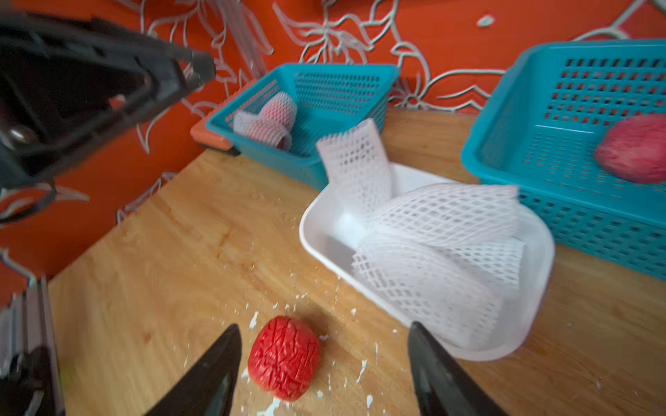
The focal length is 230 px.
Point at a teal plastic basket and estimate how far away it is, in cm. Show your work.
Location: (572, 87)
Edges: (564, 43), (564, 244)
Apparent span = 244 - 43 = 201 px
Real span ≈ 25.6 cm
Depth = focal length · real span / apparent span = 230 · 25.6 / 201 = 29.3 cm
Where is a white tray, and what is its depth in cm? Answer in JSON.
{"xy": [331, 234], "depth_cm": 35.6}
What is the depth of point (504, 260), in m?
0.221
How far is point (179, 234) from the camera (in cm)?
47.5
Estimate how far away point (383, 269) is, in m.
0.247
